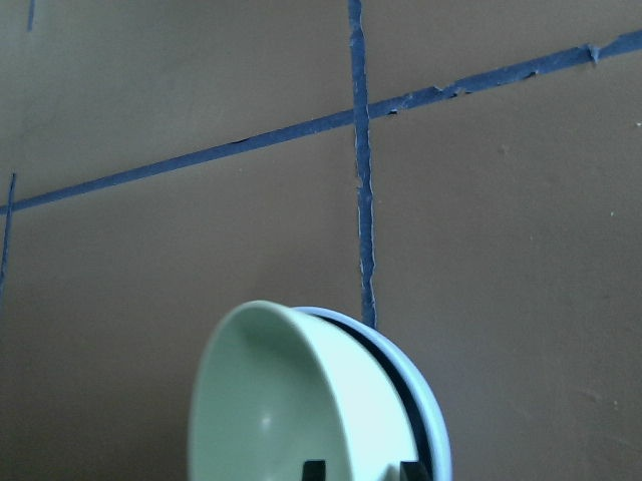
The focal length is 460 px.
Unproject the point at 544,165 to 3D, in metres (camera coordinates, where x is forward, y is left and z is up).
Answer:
(0.235, -0.112, 0.037)

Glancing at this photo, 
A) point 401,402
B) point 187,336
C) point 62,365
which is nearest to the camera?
point 401,402

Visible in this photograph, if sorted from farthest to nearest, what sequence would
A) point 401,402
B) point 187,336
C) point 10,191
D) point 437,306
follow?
1. point 10,191
2. point 187,336
3. point 437,306
4. point 401,402

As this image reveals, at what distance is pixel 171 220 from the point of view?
0.361m

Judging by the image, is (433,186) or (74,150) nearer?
(433,186)

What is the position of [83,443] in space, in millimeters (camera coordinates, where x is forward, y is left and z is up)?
(371, 191, -164)

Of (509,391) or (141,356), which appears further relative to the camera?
(141,356)

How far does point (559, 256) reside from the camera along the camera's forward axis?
226 mm

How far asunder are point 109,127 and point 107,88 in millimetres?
41

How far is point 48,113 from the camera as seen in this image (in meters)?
0.473

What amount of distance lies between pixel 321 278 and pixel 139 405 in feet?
0.588

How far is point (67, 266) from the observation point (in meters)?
0.417

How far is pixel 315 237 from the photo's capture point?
0.295 meters

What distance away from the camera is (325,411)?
0.780 feet

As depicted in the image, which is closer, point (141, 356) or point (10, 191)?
point (141, 356)

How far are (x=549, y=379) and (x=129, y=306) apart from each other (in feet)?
0.987

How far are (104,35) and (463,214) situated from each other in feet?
1.283

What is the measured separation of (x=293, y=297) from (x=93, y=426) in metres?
0.211

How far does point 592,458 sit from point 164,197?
12.73 inches

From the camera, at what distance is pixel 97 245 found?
40.1cm

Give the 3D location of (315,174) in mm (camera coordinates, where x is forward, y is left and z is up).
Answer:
(302, 4, 42)

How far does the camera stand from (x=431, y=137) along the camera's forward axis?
0.267 m

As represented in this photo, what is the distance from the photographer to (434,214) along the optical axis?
0.259 metres
